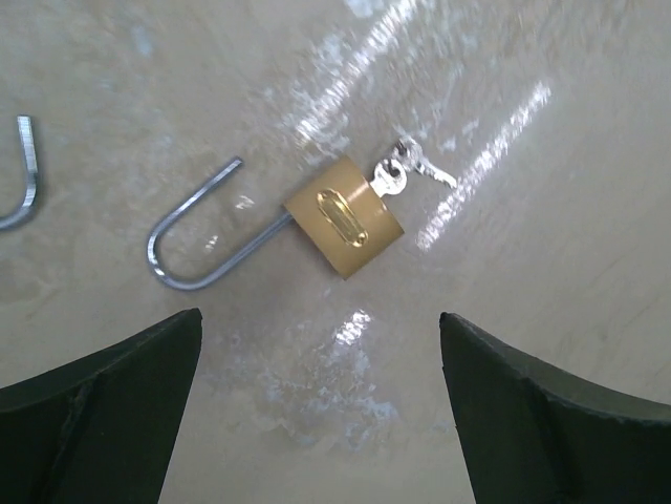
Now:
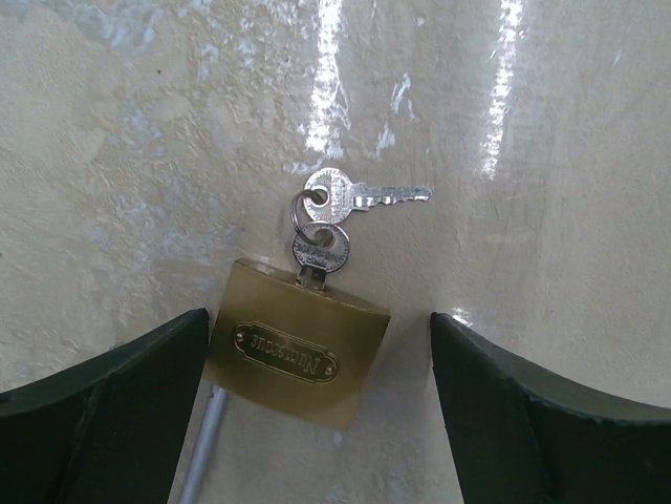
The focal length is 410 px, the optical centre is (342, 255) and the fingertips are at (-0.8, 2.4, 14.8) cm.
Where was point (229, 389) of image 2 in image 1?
[295, 217]
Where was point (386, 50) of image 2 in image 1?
[476, 100]
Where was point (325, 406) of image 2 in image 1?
[344, 259]
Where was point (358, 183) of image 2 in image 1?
[425, 157]
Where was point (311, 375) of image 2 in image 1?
[348, 237]
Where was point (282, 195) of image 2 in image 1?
[383, 138]
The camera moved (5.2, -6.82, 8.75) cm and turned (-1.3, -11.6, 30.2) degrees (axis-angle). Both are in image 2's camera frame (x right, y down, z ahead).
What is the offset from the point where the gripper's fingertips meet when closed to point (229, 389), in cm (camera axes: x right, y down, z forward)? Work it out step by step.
In image 1: (295, 217)
Lens distortion: small
Without the rotation = (295, 217) rotated by (1.3, 11.6, -30.2) degrees = (359, 216)
Disparity in y = 216 - 389 = -173 px
Pixels from centre = 216 - 255 = -39 px
Depth = (focal length × move down - pixels from centre × move ahead) / disparity = (410 × (-6.82) - (-39) × 8.75) / (-173) = (-2796.2 - (-341.25)) / (-173) = -2454.95 / (-173) = 14.2 cm
Right of the camera = (x - centre x) × depth / focal length = (229 - 342) × 14.2 / 410 = -3.9 cm
Down from the camera = (y - centre y) × depth / focal length = (389 - 255) × 14.2 / 410 = 4.6 cm
Offset = (right, down, depth) - fingertips = (-3.9, 4.6, 14.2) - (-0.8, 2.4, 14.8) = (-3.1, 2.2, -0.6) cm
If I closed now, would that point be between the fingertips? maybe
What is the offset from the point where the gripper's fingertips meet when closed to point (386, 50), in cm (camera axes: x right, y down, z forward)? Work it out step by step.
In image 1: (476, 100)
Lens distortion: small
Without the rotation = (476, 100) rotated by (1.3, 11.6, -30.2) degrees = (463, 6)
Disparity in x = 463 - 386 = 77 px
Pixels from centre = 463 - 342 = 121 px
Depth = (focal length × move right - pixels from centre × move ahead) / disparity = (410 × 5.2 - 121 × 8.75) / 77 = (2132 - 1058.75) / 77 = 1073.25 / 77 = 13.9 cm
Right of the camera = (x - centre x) × depth / focal length = (386 - 342) × 13.9 / 410 = 1.5 cm
Down from the camera = (y - centre y) × depth / focal length = (50 - 255) × 13.9 / 410 = -7.0 cm
Offset = (right, down, depth) - fingertips = (1.5, -7.0, 13.9) - (-0.8, 2.4, 14.8) = (2.3, -9.4, -0.9) cm
If I closed now, would that point be between the fingertips? no
